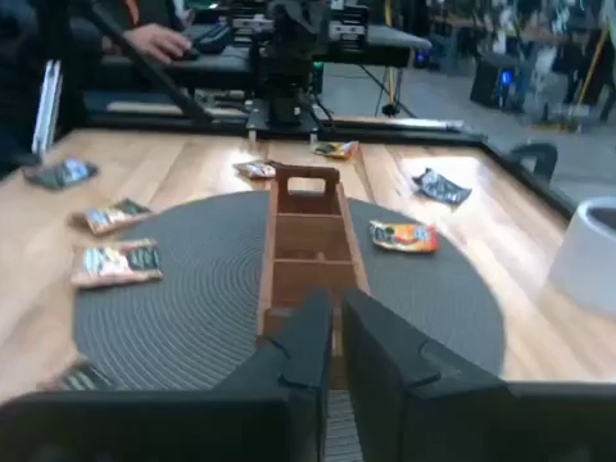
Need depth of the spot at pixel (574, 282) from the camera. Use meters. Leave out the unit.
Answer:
0.393
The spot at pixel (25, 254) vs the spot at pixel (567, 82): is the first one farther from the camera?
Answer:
no
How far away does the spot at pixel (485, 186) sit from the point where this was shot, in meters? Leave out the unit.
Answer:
0.621
